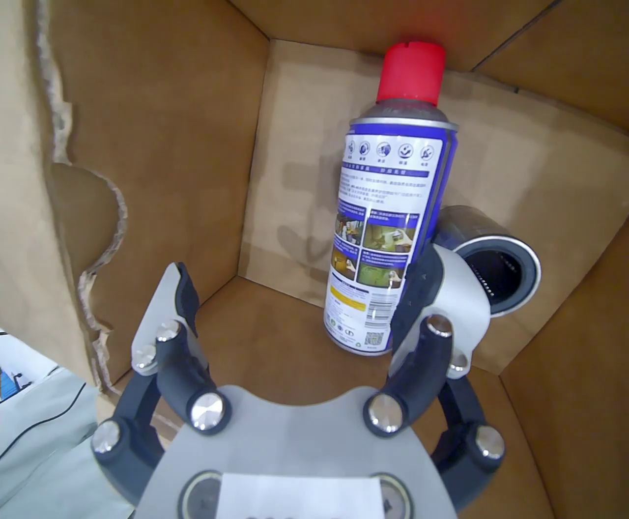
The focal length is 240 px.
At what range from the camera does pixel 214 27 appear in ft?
0.366

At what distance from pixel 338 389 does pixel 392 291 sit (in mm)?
91

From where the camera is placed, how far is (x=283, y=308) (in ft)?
0.766

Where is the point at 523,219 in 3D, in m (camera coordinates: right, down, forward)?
(0.160, -0.024, 0.160)

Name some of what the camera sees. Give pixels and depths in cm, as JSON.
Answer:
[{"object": "cardboard box", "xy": [147, 148], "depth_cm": 10.4}]

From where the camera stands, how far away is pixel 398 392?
0.197 ft

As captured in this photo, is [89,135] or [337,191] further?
[337,191]

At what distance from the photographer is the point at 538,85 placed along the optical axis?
0.119m

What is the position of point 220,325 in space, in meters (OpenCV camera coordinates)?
(-0.072, 0.062, 0.202)

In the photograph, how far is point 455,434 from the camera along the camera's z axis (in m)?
0.064

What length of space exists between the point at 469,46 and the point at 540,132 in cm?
8.1

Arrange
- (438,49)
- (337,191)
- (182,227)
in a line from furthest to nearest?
(337,191), (182,227), (438,49)

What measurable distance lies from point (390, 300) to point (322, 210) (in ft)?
0.305

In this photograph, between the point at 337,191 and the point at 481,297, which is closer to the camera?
the point at 481,297

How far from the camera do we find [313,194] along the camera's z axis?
0.198 metres

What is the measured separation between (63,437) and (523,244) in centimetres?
79.6

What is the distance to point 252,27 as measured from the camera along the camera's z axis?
13.7 centimetres

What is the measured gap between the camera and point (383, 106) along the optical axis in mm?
118
